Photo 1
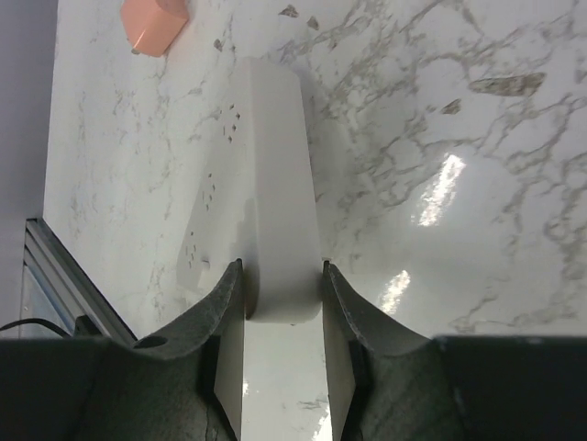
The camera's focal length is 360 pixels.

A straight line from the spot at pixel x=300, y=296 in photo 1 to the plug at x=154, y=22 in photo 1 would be 225 millimetres long.
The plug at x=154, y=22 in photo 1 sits 250 millimetres from the camera.
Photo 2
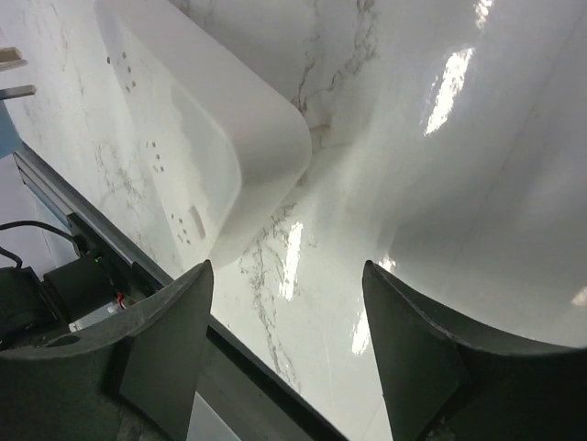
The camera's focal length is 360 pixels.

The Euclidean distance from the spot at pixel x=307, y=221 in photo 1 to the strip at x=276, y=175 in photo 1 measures 24 millimetres.
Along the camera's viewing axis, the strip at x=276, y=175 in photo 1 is 152 millimetres out.
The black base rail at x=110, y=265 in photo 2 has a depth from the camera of 404 millimetres.
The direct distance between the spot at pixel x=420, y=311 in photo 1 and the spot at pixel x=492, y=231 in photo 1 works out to 50 millimetres.
